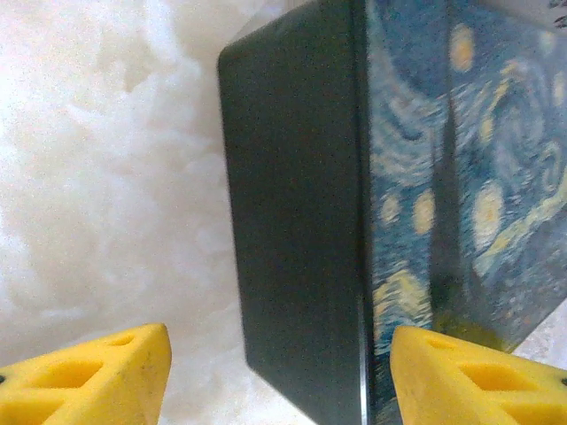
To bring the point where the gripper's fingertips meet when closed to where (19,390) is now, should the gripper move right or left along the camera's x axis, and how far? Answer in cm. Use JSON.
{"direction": "left", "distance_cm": 4.5}

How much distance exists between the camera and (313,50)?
0.11 metres

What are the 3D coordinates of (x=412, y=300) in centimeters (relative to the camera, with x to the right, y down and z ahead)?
(4.8, 3.1, 12.5)

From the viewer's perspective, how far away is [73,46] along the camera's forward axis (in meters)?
0.13

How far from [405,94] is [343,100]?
23mm

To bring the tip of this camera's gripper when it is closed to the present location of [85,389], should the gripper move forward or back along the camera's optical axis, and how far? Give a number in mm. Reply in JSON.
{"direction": "back", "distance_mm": 33}

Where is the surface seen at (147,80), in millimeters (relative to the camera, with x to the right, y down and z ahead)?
(-55, -57, 145)

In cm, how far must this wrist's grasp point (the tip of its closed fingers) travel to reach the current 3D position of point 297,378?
6.6

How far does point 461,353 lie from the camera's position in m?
0.07

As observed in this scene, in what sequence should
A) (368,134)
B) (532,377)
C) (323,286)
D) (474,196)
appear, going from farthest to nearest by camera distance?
(474,196), (323,286), (368,134), (532,377)

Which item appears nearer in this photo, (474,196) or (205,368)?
(474,196)

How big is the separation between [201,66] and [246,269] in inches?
3.83

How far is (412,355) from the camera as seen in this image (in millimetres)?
81

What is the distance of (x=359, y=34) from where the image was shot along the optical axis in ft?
0.32

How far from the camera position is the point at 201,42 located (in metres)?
0.16

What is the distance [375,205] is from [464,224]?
0.201ft

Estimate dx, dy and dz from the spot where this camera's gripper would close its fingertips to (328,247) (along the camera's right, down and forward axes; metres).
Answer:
(0.016, -0.023, 0.024)

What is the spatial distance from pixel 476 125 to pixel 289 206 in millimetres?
84

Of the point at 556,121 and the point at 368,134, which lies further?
the point at 556,121

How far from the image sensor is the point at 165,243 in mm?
157

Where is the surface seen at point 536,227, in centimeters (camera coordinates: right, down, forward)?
(14.9, 0.7, 19.8)

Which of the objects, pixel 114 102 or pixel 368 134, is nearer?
pixel 368 134

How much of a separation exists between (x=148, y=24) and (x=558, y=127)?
8.95 inches

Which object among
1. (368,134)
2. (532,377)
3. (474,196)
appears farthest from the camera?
(474,196)

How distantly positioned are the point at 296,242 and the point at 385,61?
2.68 inches

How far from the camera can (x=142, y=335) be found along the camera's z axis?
82 millimetres

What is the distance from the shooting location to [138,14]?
0.460ft
